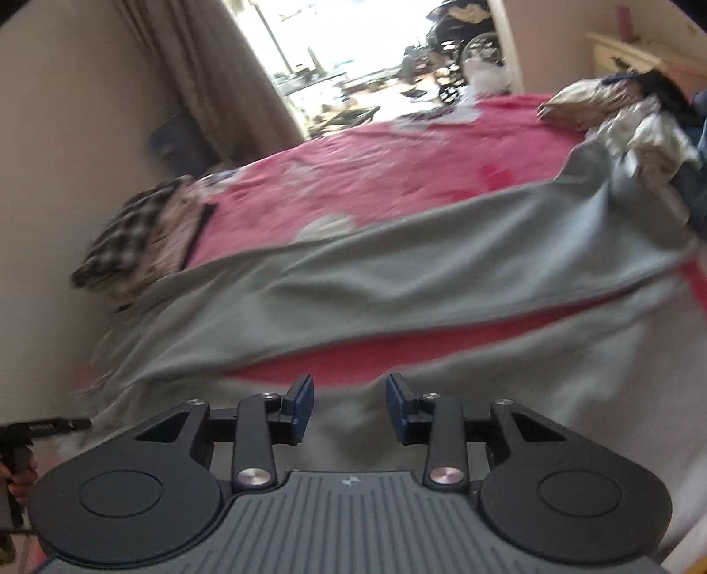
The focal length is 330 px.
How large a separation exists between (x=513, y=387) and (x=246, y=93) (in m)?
1.745

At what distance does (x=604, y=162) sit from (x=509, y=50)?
1.364 meters

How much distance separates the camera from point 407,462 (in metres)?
0.235

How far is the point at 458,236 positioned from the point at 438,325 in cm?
12.7

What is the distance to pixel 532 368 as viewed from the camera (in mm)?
238

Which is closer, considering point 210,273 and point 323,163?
point 210,273

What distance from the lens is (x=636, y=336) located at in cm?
20.6

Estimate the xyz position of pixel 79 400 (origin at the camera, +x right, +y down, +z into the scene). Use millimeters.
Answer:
(-573, 202, 495)

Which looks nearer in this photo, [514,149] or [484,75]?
[514,149]

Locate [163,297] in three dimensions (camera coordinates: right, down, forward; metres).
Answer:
(-0.345, -0.012, 0.531)

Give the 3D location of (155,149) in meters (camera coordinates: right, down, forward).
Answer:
(-1.049, -0.824, 1.389)

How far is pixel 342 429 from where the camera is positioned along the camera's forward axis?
269mm

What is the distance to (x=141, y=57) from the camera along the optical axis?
117.2 cm

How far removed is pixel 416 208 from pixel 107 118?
1678mm

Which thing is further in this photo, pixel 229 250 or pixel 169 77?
pixel 169 77

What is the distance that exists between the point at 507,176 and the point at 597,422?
1.206ft

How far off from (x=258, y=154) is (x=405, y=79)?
3.796 ft

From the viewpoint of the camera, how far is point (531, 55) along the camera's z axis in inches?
40.08

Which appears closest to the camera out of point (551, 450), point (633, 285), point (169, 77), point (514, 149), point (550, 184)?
point (551, 450)

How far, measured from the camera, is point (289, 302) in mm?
407

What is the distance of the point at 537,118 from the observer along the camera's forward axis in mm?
487

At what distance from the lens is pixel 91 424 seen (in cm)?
39.9

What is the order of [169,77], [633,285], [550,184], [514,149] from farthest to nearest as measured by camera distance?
[169,77] > [514,149] > [550,184] > [633,285]
